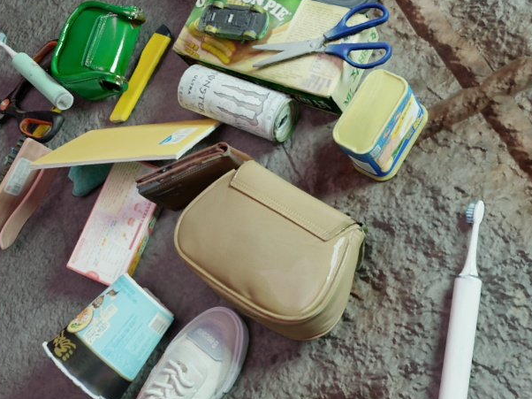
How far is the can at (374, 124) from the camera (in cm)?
89.0
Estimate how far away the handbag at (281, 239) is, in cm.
88.1
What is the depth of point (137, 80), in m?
1.103
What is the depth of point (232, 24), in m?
0.963
